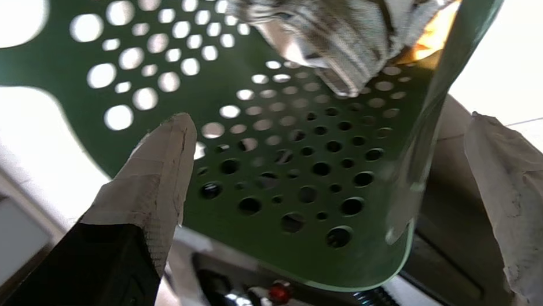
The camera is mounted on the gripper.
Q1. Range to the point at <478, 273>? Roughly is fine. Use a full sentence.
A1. The point at <478, 273> sits 36cm from the camera.

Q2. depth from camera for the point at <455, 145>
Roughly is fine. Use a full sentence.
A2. The depth of the point at <455, 145> is 48cm.

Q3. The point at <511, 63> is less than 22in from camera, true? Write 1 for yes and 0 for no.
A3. 1

